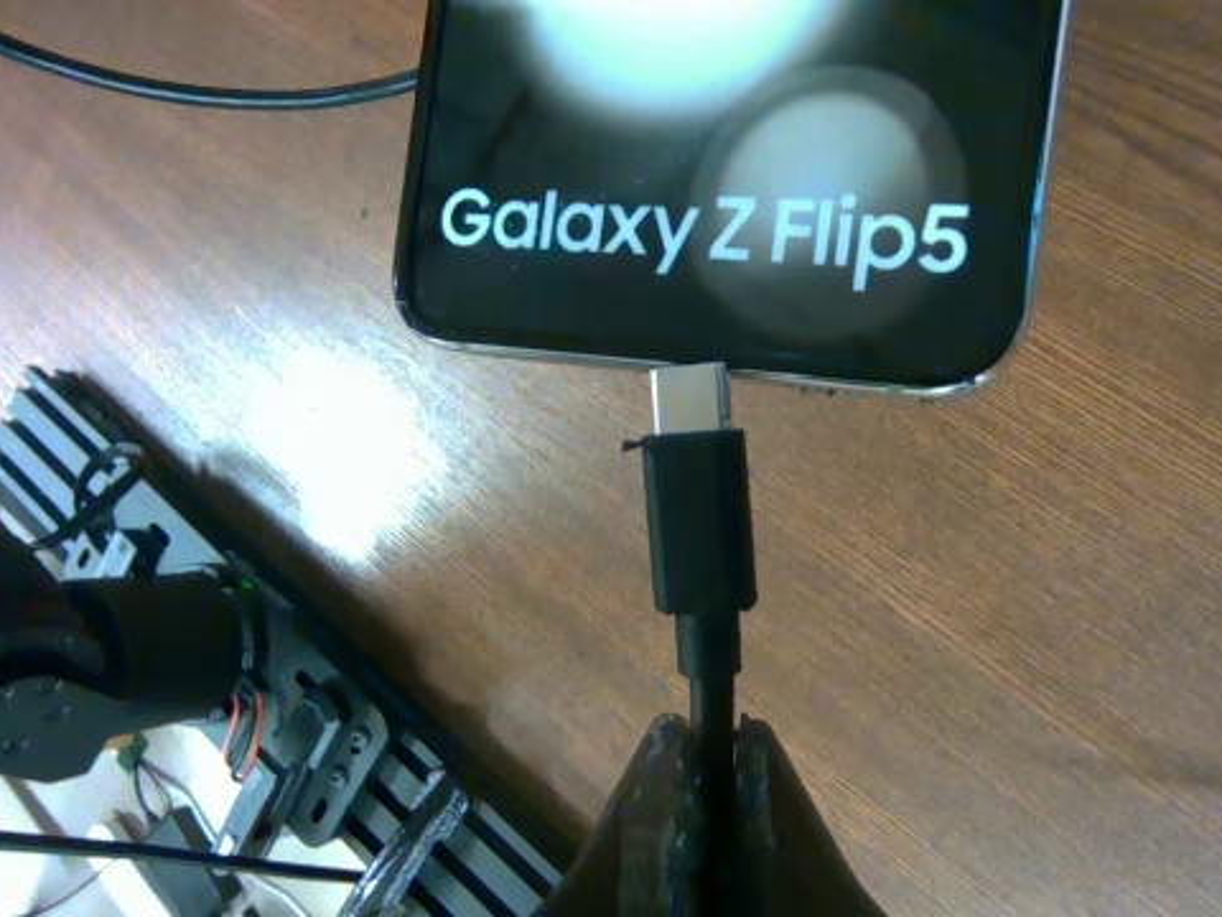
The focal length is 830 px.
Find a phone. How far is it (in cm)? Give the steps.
Pixel: (726, 179)
Endpoints: (411, 152), (1043, 201)
Size in the image = sqrt((1043 - 411)^2 + (201 - 152)^2) = 634 px
Physical size ≈ 7.2 cm
Distance from the camera = focal length * physical size / size in the image = 830 * 7.2 / 634 = 9.4 cm
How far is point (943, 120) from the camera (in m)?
0.085
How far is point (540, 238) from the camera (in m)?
0.093
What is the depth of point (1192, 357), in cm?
27.1
